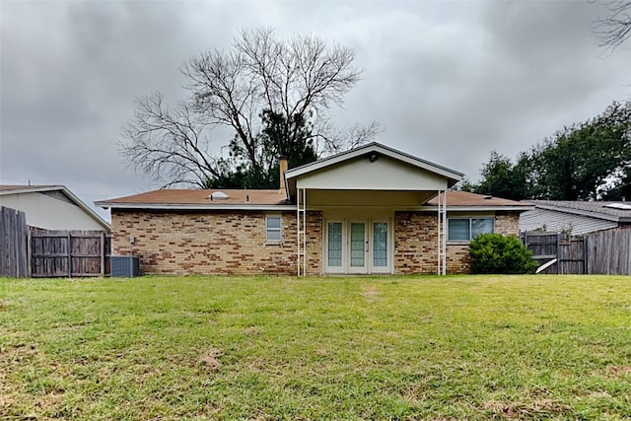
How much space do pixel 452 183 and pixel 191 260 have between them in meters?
8.90

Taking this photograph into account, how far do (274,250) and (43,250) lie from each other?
743 centimetres

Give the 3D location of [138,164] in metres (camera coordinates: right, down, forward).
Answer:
(-12.10, -3.17, 24.61)

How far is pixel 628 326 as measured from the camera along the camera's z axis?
4.45m

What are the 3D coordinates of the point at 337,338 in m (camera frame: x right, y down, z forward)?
(0.26, 1.51, 4.24)

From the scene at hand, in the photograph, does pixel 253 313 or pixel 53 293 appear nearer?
pixel 253 313

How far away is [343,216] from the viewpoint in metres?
12.8

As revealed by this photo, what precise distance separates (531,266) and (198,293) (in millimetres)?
10542

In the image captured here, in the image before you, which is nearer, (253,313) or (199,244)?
(253,313)

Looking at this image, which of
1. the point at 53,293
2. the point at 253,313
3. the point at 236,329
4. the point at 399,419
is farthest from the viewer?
the point at 53,293

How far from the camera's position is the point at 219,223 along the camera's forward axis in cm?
1234

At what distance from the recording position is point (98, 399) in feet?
9.56

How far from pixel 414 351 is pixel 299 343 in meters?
1.26

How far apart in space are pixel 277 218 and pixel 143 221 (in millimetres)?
4513

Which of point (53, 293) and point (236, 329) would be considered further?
point (53, 293)

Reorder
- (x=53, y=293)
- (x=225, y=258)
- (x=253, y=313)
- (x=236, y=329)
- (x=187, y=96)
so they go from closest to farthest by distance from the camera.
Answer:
(x=236, y=329), (x=253, y=313), (x=53, y=293), (x=225, y=258), (x=187, y=96)

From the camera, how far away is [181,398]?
2943 millimetres

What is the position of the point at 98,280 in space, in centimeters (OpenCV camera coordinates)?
(-564, 182, 934)

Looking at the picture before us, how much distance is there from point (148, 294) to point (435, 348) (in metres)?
5.37

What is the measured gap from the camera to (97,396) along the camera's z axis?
2957 mm

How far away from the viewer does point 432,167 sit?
35.4 ft

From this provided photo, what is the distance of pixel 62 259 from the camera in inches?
464

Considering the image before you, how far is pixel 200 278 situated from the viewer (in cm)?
1028
